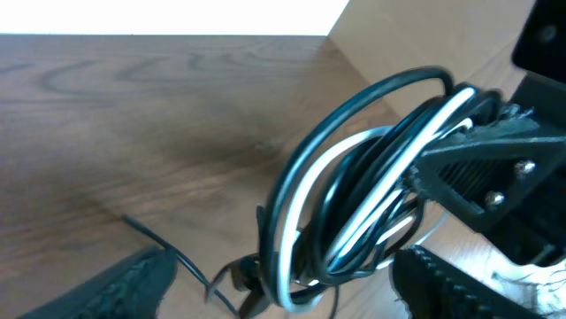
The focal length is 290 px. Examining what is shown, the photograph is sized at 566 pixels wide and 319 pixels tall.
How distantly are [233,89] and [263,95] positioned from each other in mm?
66

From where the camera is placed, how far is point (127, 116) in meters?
0.43

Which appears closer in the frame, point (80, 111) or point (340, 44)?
point (80, 111)

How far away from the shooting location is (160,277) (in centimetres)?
9.3

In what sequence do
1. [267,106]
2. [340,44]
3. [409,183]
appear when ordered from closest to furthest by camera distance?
[409,183]
[267,106]
[340,44]

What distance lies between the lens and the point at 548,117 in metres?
0.15

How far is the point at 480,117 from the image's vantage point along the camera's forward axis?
5.35 inches

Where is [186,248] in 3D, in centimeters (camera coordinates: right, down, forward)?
(-12.7, 11.3, 36.7)

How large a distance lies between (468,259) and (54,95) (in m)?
0.84

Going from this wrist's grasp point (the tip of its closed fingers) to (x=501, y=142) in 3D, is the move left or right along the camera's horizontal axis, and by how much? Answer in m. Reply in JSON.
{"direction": "right", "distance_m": 0.098}

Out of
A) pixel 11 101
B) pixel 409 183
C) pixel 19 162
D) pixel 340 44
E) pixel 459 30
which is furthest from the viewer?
pixel 340 44

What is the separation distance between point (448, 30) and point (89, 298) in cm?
87.9

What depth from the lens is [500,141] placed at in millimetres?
127

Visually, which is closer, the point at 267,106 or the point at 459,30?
the point at 267,106

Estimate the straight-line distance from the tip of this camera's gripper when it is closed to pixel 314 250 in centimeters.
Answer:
1.8

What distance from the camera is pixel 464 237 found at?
68.2cm

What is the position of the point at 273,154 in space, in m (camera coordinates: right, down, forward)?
(-0.021, -0.010, 0.536)

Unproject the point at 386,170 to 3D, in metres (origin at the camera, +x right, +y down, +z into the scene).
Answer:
(0.036, 0.004, 0.103)

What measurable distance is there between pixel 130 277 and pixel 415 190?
119 mm

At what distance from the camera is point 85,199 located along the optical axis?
1.122ft

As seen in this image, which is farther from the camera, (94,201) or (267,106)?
(267,106)

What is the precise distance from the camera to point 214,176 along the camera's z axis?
1.468ft

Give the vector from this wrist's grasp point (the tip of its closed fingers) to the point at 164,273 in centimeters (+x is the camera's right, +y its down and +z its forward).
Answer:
(-4.1, 0.6, 0.4)

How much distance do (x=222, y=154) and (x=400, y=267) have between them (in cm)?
40.9

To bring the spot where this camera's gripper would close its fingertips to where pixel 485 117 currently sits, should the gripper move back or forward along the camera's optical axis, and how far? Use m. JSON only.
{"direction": "forward", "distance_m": 0.042}

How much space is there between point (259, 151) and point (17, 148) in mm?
330

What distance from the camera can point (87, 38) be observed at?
479 mm
